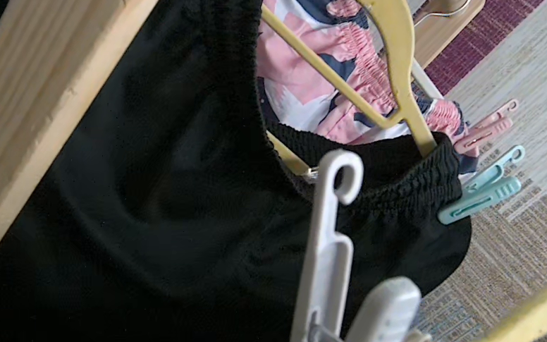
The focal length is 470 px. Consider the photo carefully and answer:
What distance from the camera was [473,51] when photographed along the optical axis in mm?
802

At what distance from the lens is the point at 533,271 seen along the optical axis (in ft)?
2.498

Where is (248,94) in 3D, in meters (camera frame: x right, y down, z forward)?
(-0.020, -0.047, 0.321)

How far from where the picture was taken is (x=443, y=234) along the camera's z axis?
1.296 ft

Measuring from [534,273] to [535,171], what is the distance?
0.141 metres

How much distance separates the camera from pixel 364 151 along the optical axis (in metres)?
0.385

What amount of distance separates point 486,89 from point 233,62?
23.15 inches

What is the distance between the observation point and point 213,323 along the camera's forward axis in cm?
40.1

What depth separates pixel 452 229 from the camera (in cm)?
39.8

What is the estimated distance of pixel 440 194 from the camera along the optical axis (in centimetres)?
38.0

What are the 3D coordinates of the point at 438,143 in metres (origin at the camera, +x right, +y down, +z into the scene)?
(0.116, -0.018, 0.376)

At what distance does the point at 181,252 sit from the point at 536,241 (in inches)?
23.62

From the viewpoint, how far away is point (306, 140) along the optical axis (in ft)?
1.276

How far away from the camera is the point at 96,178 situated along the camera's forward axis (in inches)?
12.84

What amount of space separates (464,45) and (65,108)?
0.752m

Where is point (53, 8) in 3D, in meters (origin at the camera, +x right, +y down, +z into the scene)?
(-0.079, -0.054, 0.161)

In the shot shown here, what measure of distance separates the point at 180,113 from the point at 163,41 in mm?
48
